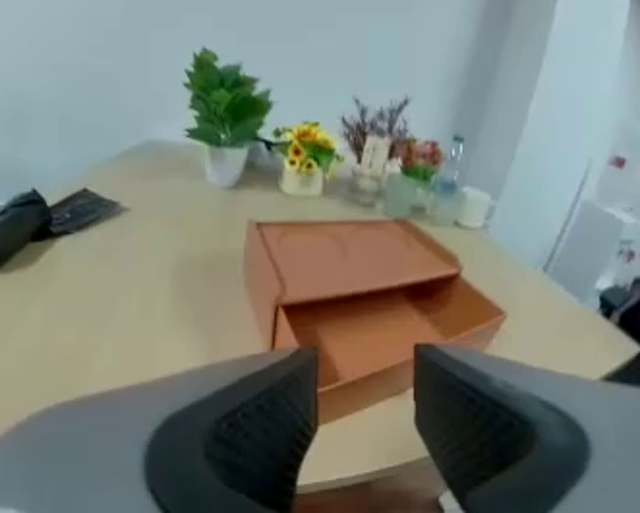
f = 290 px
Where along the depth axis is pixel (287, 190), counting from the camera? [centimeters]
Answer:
It's about 68.7 centimeters away.
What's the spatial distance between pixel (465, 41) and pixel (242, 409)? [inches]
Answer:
Close to 52.8 inches.
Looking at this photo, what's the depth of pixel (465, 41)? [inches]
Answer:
It's 34.7 inches away.
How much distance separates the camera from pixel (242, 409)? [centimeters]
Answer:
It's 8.0 centimeters away.
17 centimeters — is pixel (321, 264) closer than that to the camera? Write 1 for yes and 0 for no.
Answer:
0
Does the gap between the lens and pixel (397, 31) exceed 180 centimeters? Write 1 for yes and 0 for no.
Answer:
0
